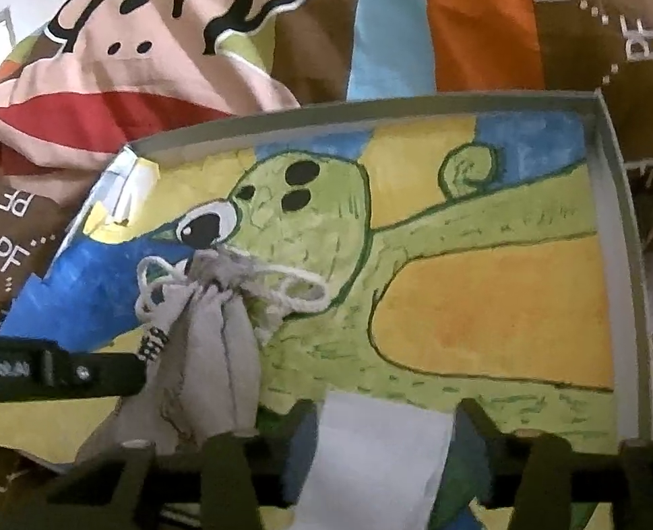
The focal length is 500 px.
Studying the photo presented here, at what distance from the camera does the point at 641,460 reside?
0.073 metres

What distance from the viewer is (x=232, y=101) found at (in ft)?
1.268

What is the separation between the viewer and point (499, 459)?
0.290 ft

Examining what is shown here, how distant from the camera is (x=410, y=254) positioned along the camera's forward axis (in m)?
0.230

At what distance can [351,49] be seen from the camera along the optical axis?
1.148 feet

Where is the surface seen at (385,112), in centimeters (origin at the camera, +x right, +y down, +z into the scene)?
(3.0, -8.3, 27.6)

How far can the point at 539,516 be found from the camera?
6.3cm

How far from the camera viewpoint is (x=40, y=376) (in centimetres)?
17.5

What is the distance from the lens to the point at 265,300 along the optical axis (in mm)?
236

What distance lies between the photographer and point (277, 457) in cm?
9.7
